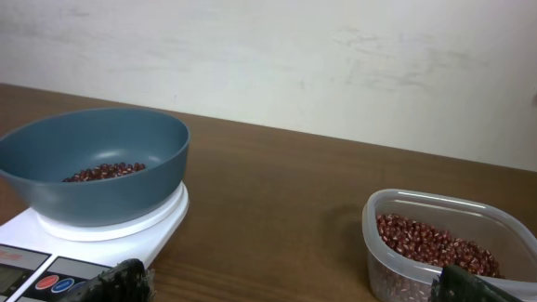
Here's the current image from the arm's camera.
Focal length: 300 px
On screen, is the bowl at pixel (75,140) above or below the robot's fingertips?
above
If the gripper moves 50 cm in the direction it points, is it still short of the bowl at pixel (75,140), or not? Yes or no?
no
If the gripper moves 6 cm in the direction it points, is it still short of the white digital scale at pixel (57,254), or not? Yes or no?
yes
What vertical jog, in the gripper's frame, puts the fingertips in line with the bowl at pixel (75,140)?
down 4.6 cm
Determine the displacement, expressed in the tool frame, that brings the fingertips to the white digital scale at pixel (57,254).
left 21.7 cm / down 11.4 cm / forward 14.1 cm
